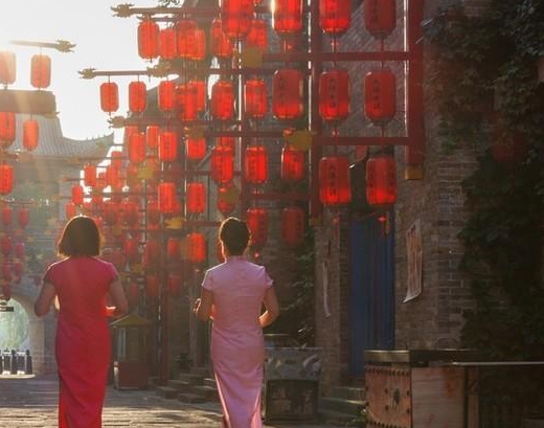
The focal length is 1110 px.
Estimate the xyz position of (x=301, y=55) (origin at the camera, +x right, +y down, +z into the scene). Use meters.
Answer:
(0.35, -1.96, 14.18)

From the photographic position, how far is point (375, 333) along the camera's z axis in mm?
15638

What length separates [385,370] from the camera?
10.6m

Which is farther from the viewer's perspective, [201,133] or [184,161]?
[184,161]

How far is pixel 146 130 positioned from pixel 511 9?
13.5 meters

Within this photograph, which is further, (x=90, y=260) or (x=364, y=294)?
(x=364, y=294)

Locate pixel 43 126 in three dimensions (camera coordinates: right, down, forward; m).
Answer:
(-12.00, -4.65, 57.83)

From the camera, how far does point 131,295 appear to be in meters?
33.7

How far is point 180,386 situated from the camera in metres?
23.7

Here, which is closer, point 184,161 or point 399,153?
point 399,153

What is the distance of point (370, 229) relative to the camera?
16052mm

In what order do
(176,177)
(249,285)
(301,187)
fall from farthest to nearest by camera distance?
(176,177) → (301,187) → (249,285)

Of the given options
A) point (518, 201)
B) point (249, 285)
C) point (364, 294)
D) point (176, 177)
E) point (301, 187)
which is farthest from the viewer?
point (176, 177)

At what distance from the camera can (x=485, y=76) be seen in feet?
41.6

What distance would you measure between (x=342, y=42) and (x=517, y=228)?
5.48 metres

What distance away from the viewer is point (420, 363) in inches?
389

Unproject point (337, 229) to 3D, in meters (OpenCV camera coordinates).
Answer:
(0.96, 0.25, 16.84)

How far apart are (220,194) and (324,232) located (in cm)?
349

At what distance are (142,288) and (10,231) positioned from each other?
10.5 meters

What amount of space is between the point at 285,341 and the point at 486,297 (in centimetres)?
599

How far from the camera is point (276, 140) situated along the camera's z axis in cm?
2303

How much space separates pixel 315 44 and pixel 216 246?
12095mm

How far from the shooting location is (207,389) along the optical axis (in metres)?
21.0
